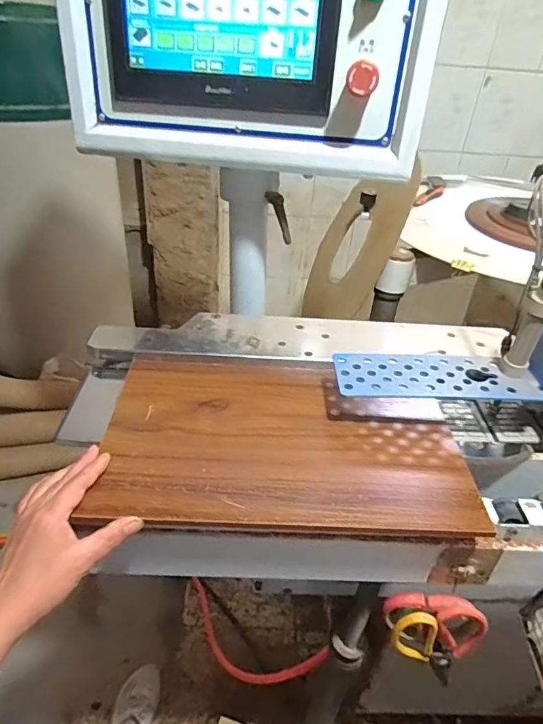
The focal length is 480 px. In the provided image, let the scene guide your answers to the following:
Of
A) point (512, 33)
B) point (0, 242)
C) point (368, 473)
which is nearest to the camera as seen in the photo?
point (368, 473)

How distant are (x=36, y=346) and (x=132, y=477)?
1.614 m

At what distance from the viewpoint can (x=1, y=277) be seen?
1675 mm

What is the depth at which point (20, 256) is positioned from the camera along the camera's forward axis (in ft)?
5.393

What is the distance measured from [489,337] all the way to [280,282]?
1780mm

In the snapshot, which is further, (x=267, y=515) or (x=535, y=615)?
(x=535, y=615)

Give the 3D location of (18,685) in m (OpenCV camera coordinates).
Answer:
(-0.598, 0.767, 1.122)

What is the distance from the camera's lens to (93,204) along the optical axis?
1.688 meters

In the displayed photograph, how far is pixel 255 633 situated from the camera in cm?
127.6

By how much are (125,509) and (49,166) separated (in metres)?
1.425

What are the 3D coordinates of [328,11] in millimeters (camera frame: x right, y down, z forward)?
(63, -383, 526)

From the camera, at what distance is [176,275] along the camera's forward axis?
2.078 meters

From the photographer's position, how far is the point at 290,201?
2.156 metres

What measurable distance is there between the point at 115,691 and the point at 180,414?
3.140 ft

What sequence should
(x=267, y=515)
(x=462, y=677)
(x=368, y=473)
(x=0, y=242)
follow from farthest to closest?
(x=0, y=242) → (x=462, y=677) → (x=368, y=473) → (x=267, y=515)

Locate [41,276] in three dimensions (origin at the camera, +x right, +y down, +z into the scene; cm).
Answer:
(-82.8, -30.6, 171.3)

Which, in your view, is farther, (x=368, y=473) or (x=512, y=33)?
(x=512, y=33)

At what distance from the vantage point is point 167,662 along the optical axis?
1.193 m

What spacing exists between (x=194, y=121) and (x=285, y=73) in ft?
0.409

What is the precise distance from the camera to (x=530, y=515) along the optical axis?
1.562 ft

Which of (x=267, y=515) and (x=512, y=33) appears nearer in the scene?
(x=267, y=515)

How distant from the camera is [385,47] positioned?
540 millimetres

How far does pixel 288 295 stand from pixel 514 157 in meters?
1.150
